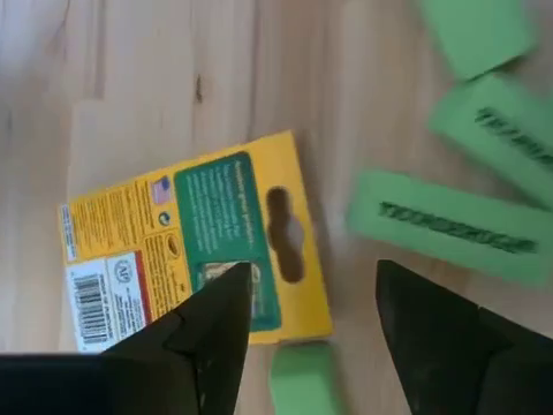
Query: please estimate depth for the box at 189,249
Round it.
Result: About 14 cm
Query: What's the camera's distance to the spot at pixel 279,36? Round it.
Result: About 14 cm
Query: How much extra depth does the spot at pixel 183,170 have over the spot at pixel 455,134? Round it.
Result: About 4 cm
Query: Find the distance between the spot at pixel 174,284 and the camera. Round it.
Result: About 14 cm
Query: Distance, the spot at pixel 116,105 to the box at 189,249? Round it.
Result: About 8 cm
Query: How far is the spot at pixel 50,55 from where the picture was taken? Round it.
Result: About 19 cm
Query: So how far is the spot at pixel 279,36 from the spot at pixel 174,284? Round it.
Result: About 10 cm
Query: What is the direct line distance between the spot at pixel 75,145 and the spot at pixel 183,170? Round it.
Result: About 7 cm
